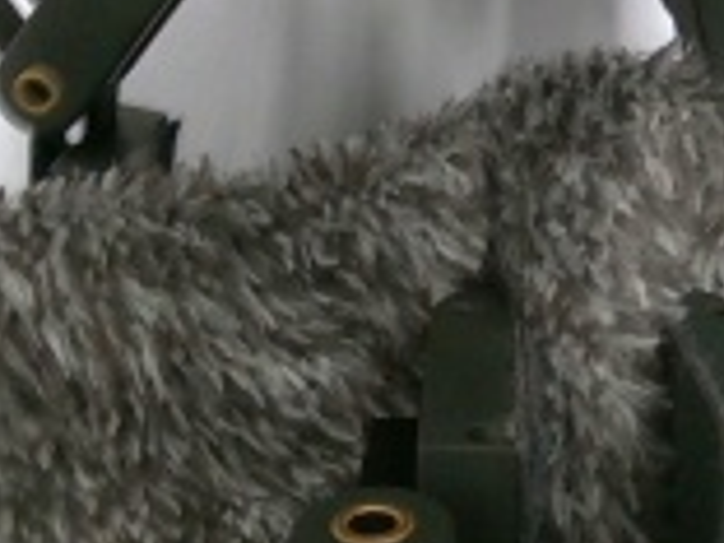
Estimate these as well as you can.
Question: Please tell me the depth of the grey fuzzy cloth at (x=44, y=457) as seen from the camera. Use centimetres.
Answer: 10.2 cm.

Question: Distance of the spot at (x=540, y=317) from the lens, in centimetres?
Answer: 8.8 cm.

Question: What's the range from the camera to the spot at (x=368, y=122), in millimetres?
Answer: 178 mm.

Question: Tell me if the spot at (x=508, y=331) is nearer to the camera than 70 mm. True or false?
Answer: False.

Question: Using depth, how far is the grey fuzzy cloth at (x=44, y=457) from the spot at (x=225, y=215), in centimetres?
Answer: 2.9 cm.

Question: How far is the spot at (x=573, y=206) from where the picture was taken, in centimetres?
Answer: 8.7 cm.

